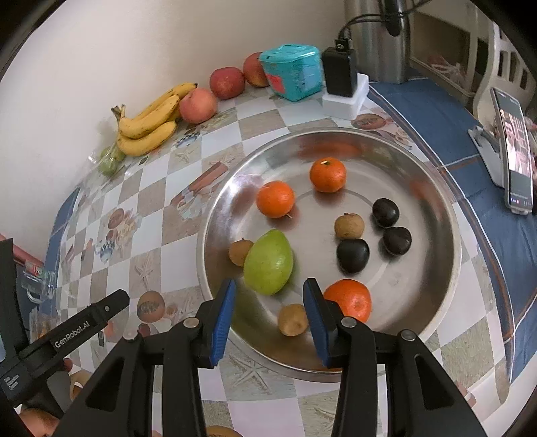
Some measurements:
Prompt: how far apart the teal box at [291, 67] and the green mango at [269, 260]
Response: approx. 27.3cm

Prompt: From the camera, how far is the small brown fruit at [349, 225]?
Response: approx. 15.7cm

Prompt: In terms of distance to the camera, which is greater: the tangerine at [327, 172] or the teal box?
Response: the teal box

Prompt: What's the depth to the green mango at [269, 260]?
Response: approx. 15.5cm

Prompt: how wide the green mango at [269, 260] is?
Response: approx. 3.8cm

